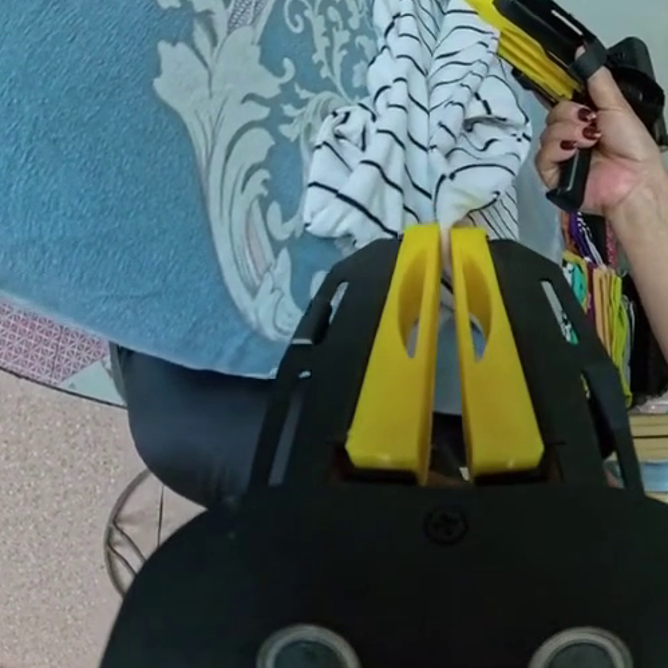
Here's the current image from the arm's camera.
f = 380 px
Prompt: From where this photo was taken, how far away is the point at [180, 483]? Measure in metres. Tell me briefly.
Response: The point at [180, 483] appears at a camera distance of 0.368 metres.

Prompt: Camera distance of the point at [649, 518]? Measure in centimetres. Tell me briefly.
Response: Looking through the camera, the point at [649, 518] is about 4.3 centimetres away.

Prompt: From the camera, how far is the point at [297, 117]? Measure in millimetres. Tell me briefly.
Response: The camera sees the point at [297, 117] at a depth of 225 millimetres.

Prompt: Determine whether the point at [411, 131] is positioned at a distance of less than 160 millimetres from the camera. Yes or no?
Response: no

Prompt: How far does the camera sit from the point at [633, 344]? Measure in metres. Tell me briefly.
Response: Measured from the camera, the point at [633, 344] is 1.290 metres away.

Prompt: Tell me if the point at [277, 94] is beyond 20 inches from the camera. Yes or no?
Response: no

